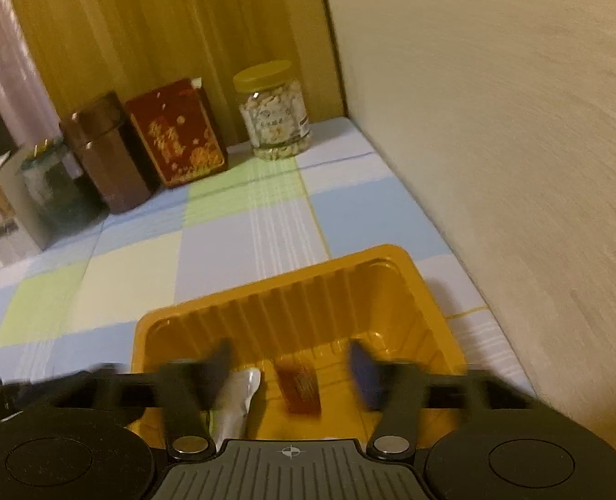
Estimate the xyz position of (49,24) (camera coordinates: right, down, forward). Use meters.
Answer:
(-0.423, -0.388, 0.354)

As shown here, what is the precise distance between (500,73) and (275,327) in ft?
0.793

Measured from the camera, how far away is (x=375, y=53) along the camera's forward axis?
36.8 centimetres

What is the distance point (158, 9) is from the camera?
406 millimetres

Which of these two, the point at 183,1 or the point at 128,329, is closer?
the point at 128,329

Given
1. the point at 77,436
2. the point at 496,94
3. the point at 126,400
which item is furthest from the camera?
the point at 496,94

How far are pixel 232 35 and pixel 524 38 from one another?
1.535ft

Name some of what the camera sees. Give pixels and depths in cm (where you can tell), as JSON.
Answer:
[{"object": "silver-white packet", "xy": [238, 398], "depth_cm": 23.3}, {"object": "tray", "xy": [273, 283], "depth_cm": 24.7}, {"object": "red snack", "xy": [298, 384]}]

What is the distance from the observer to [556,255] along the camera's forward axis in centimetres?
16.8

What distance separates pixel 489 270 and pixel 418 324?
0.099 meters

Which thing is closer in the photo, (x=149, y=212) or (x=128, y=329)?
(x=128, y=329)

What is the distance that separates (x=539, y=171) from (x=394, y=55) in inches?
8.78

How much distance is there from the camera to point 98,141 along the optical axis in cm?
43.9

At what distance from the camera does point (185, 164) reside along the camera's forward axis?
19.76 inches

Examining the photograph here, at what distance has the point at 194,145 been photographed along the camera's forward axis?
0.485 meters

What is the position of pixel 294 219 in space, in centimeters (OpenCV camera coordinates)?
(-1.6, -3.6, 40.5)

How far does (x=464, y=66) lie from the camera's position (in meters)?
0.206

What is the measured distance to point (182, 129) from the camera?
0.464 metres
